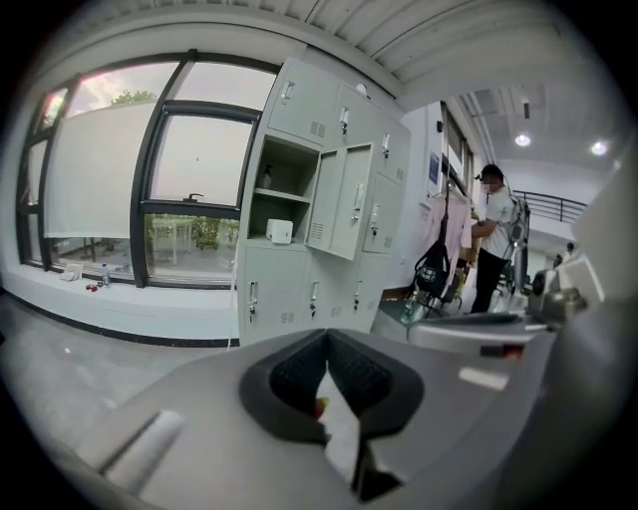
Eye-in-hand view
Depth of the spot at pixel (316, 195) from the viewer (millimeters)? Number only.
614

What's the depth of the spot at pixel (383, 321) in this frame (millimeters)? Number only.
1226

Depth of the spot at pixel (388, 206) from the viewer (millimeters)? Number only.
808

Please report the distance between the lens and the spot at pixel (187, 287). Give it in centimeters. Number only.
100.6

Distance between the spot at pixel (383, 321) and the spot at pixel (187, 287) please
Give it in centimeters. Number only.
171.7

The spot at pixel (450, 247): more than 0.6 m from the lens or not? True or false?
True

